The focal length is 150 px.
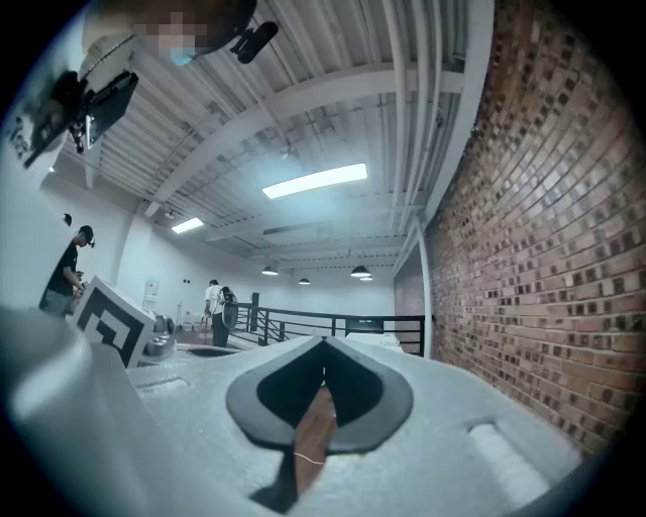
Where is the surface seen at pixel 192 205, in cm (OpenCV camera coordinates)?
(-303.7, -121.1, 277.2)

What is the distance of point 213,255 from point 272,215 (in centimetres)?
280.0

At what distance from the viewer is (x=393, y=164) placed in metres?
1.877

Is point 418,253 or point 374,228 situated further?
point 374,228

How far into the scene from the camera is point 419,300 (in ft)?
9.171

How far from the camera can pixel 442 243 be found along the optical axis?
1687mm

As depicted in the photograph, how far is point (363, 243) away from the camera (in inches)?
169.55

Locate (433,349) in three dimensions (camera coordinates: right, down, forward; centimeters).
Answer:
(163.1, 137.2, 178.3)

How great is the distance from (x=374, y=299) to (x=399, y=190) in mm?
5311

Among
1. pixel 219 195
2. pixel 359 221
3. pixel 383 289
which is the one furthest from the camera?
pixel 383 289

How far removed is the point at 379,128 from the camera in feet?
4.616

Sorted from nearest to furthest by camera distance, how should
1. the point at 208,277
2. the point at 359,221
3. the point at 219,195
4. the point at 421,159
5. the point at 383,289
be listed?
the point at 421,159
the point at 219,195
the point at 359,221
the point at 208,277
the point at 383,289

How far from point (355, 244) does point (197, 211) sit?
14.132 ft

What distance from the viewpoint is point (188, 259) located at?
11.716ft

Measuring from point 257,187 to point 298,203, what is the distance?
2.678 feet

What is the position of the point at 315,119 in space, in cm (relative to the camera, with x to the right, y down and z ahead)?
(-9.5, -152.7, 134.2)

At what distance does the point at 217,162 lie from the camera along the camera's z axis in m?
1.784

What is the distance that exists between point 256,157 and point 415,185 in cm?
223.8

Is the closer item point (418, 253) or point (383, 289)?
point (418, 253)

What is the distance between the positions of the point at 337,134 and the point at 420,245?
1.953 m

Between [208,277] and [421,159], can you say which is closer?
[421,159]

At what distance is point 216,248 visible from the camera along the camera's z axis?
172.82 inches

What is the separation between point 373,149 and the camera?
1.696m
